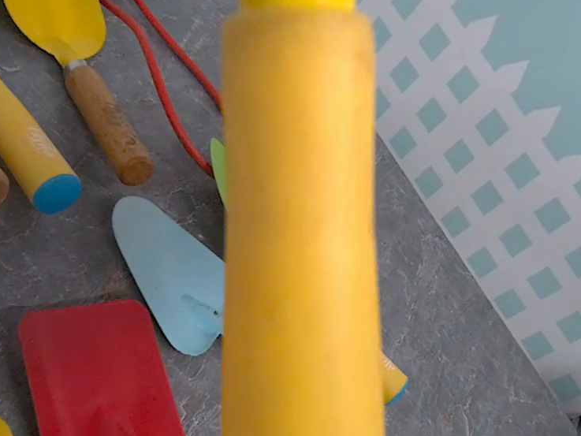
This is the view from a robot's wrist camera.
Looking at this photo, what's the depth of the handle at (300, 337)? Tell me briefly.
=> Maybe 64 mm.
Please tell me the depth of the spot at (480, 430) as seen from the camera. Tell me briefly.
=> Depth: 441 mm.
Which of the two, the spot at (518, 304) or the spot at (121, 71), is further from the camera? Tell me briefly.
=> The spot at (518, 304).
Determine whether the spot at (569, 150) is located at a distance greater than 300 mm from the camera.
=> Yes.
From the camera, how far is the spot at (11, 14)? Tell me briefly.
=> Looks like 347 mm.
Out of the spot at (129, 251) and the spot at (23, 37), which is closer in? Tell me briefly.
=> It looks like the spot at (129, 251) is nearer.
